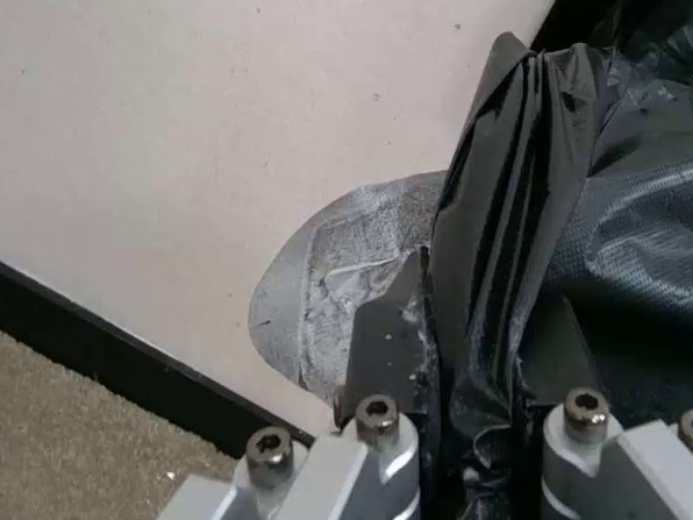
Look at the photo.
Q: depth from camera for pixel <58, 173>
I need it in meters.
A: 0.531
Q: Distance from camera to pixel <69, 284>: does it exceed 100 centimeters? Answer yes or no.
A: no
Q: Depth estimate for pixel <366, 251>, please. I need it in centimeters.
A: 17.5
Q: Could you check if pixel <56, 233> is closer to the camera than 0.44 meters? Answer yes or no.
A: no
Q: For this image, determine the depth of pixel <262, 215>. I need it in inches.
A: 21.0
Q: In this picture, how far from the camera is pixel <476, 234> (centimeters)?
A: 12.7
